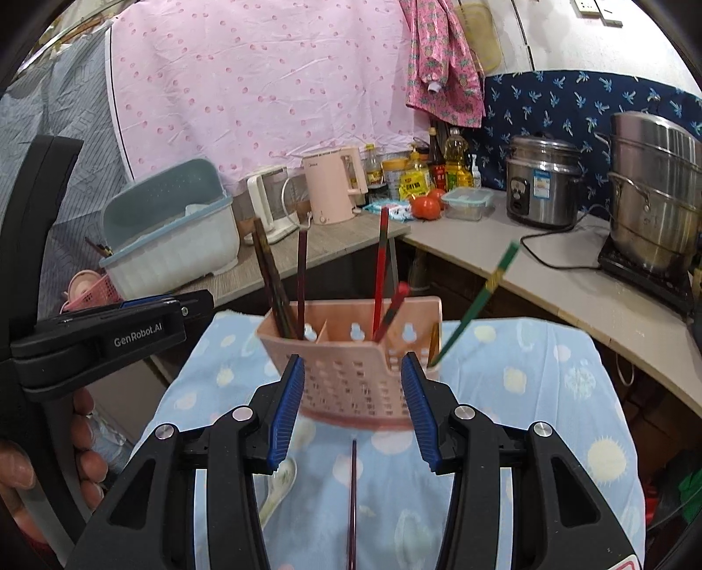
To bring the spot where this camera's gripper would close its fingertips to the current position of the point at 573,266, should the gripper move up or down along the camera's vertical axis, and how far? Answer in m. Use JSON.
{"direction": "up", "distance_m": 0.100}

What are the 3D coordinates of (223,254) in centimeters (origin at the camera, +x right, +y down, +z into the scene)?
(-32.9, -10.4, 63.3)

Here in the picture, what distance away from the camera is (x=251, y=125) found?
0.719m

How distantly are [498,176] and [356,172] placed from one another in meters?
0.700

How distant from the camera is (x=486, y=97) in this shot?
783mm

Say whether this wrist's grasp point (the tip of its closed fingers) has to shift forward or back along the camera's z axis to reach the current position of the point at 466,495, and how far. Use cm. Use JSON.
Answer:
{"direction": "back", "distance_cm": 8.4}

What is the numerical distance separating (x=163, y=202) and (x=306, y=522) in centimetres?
87.4

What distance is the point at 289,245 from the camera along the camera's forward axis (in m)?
0.735

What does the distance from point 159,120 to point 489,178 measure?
1338 millimetres

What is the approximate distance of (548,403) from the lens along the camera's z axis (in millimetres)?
254

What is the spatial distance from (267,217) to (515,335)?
2.283 ft

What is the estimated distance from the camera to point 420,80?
77.7 centimetres

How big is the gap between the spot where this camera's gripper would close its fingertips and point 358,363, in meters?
0.119

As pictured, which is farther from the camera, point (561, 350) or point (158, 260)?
point (158, 260)

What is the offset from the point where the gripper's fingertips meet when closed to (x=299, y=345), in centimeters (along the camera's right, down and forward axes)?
(-5.0, 1.0, 11.6)

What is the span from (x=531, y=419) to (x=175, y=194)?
0.970 m

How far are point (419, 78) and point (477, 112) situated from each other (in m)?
0.270

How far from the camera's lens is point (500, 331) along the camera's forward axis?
363mm

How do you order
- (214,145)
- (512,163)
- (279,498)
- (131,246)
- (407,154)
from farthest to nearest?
(407,154), (214,145), (512,163), (131,246), (279,498)

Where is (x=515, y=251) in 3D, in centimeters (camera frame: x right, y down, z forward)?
(10.2, -2.8, 14.9)

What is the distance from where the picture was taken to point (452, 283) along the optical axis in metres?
0.802

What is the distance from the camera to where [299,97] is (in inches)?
29.45

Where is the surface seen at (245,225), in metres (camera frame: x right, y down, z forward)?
(-0.370, -0.238, 0.862)

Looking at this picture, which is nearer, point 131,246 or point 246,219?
point 131,246

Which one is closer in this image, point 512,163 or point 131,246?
point 131,246

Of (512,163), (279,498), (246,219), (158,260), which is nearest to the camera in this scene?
(279,498)

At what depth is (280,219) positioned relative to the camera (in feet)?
2.599
